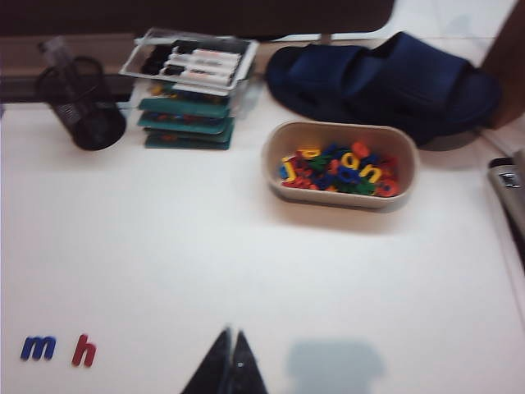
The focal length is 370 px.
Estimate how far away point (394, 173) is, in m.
0.49
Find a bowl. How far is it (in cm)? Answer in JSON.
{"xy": [338, 193], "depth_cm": 43.7}
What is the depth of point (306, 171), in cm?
50.0
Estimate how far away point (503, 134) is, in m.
0.53
